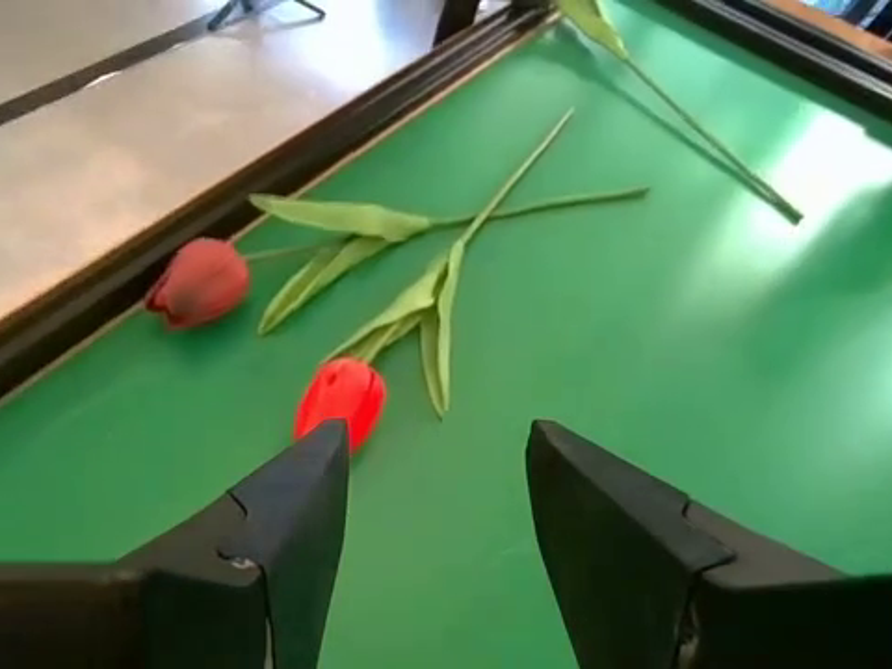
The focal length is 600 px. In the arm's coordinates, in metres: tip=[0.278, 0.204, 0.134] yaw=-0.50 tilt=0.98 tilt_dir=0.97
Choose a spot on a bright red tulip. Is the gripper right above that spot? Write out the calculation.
Bright red tulip: pixel (342, 402)
Where the gripper would land: (358, 613)
Error right in the picture ~ -0.012 m
Error up in the picture ~ 0.073 m
Picture right, in the arm's axes = (cos(yaw), sin(yaw)) = (cos(-0.50), sin(-0.50)) = (0.878, -0.479)
Picture up, in the arm's axes = (-sin(yaw), cos(yaw)) = (0.479, 0.878)
Move = error right * picture right + error up * picture up = -0.012 * (0.878, -0.479) + 0.073 * (0.479, 0.878) = (0.024, 0.070) m
Target = tip + move = (0.278, 0.204) + (0.024, 0.070) = (0.302, 0.274) m
Distance to move = sqrt(0.024**2 + 0.070**2) = 0.074 m
Lined up (within 0.02 m)? 0.074 >= 0.02, so no
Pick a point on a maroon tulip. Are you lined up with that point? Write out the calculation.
Maroon tulip: pixel (199, 281)
Where the gripper would land: (358, 613)
Error right in the picture ~ -0.077 m
Error up in the picture ~ 0.124 m
Picture right, in the arm's axes = (cos(yaw), sin(yaw)) = (cos(-0.50), sin(-0.50)) = (0.878, -0.479)
Picture up, in the arm's axes = (-sin(yaw), cos(yaw)) = (0.479, 0.878)
Move = error right * picture right + error up * picture up = -0.077 * (0.878, -0.479) + 0.124 * (0.479, 0.878) = (-0.008, 0.146) m
Target = tip + move = (0.278, 0.204) + (-0.008, 0.146) = (0.270, 0.350) m
Distance to move = sqrt((-0.008)**2 + 0.146**2) = 0.146 m
Lined up (within 0.02 m)? 0.146 >= 0.02, so no
